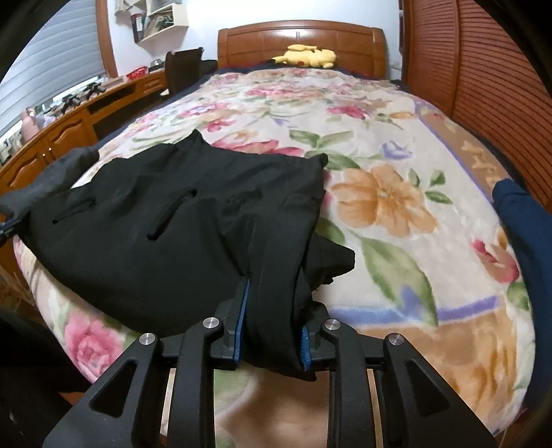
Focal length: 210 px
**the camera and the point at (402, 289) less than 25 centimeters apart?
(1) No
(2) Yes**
2

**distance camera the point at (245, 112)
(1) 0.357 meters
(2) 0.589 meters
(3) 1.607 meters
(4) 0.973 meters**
2

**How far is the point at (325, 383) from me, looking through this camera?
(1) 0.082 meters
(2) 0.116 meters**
2

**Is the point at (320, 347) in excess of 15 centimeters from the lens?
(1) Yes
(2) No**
2

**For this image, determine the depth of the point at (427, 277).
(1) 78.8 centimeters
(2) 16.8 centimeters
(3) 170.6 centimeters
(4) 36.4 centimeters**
2

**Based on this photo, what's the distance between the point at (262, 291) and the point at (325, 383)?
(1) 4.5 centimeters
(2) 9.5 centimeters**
2

